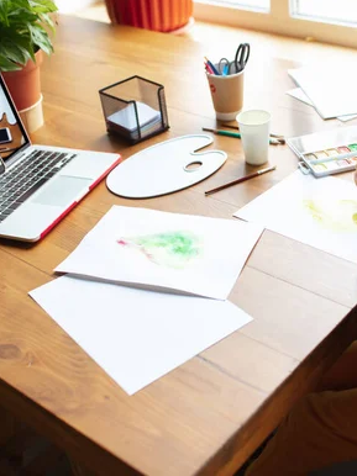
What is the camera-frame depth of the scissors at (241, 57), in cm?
127.7
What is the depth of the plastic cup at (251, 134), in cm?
113.0
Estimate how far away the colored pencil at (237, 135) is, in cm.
124.7
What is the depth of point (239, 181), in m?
1.104
